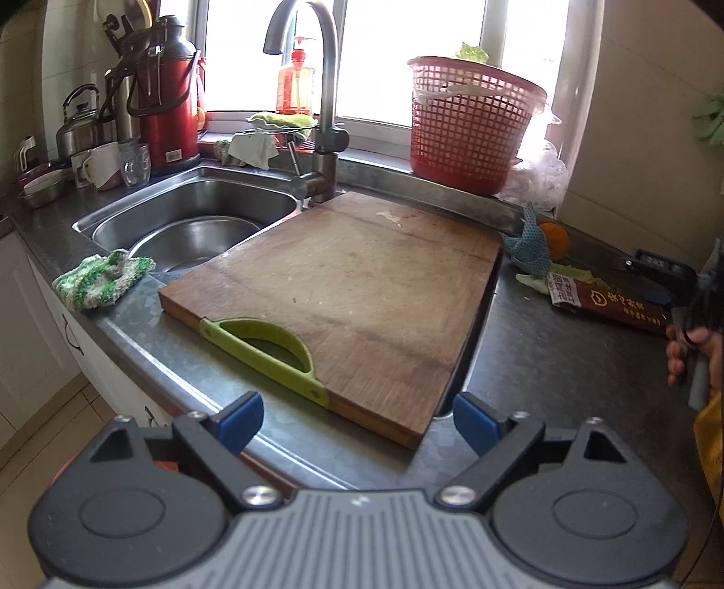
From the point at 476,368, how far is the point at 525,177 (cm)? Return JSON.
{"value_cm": 37.7}
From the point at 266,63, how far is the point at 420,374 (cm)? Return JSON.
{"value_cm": 88.3}
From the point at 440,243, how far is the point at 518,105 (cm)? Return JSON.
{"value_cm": 25.2}
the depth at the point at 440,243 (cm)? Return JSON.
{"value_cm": 41.1}
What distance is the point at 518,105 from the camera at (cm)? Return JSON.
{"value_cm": 38.1}
